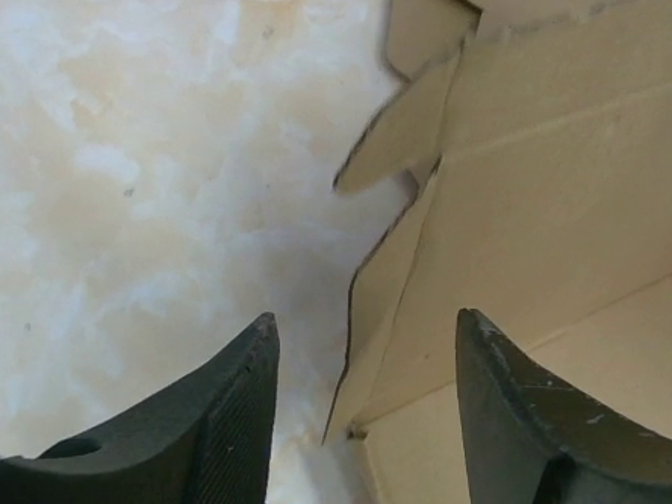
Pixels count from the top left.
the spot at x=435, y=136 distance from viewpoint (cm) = 12.2
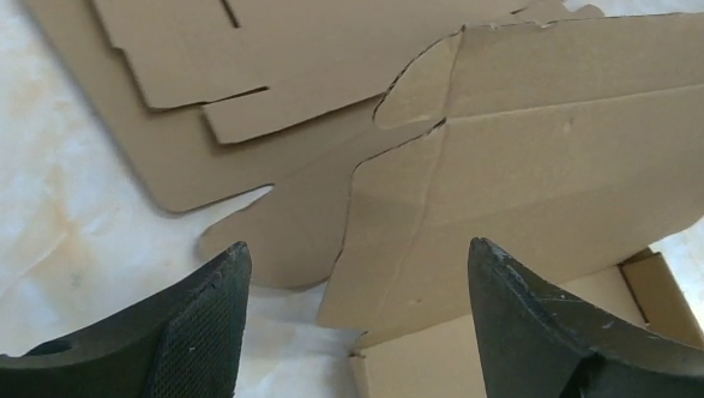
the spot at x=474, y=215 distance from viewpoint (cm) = 20.3
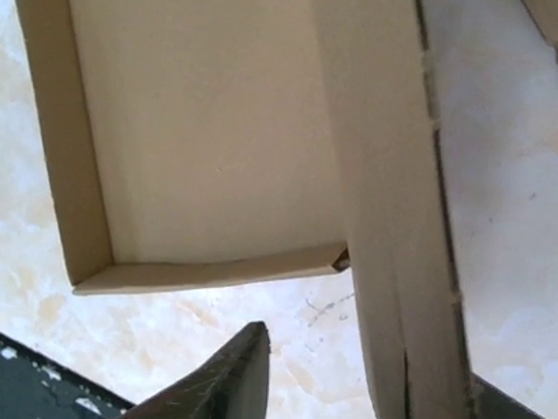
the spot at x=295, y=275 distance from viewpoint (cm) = 24.7
